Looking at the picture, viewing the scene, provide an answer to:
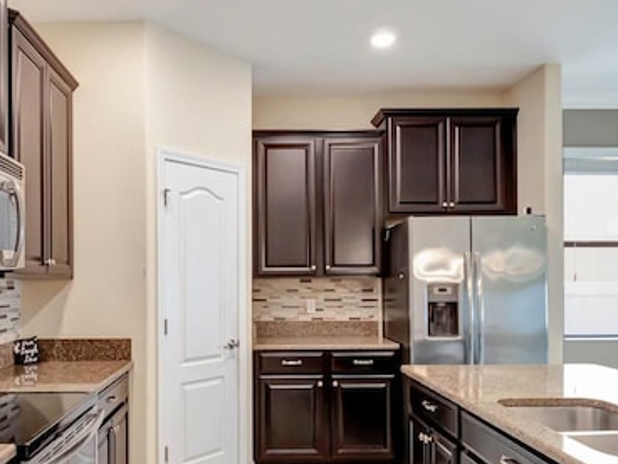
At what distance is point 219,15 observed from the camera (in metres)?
3.14

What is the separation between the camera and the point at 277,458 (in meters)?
3.62

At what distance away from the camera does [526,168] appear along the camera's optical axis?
419 centimetres

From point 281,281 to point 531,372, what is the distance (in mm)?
2187

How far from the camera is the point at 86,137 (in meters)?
3.02

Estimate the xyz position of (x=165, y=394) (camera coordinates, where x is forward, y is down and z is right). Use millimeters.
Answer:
(2974, 951, -844)

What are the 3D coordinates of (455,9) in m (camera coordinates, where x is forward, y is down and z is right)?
(3.24, -1.24, 0.81)

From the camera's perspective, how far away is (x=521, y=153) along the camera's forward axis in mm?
4285

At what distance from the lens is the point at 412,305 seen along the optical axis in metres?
3.66

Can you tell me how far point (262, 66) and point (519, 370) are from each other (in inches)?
103

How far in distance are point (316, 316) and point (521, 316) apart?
1503 mm

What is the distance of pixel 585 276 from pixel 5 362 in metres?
4.62

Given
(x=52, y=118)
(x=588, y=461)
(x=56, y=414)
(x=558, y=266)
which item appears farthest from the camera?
(x=558, y=266)

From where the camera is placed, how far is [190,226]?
10.6 ft

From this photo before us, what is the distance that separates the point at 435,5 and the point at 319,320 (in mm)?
2373

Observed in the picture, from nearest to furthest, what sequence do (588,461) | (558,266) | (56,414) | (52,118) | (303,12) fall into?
1. (588,461)
2. (56,414)
3. (52,118)
4. (303,12)
5. (558,266)

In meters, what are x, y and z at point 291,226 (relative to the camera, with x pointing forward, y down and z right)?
(4.07, -0.03, -0.15)

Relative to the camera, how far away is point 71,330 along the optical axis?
290 cm

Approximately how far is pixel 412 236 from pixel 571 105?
2.19 m

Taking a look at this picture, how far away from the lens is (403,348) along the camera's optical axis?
12.4ft

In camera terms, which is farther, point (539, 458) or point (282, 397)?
point (282, 397)

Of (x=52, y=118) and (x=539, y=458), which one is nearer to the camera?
(x=539, y=458)

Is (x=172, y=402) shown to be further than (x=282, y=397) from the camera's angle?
No
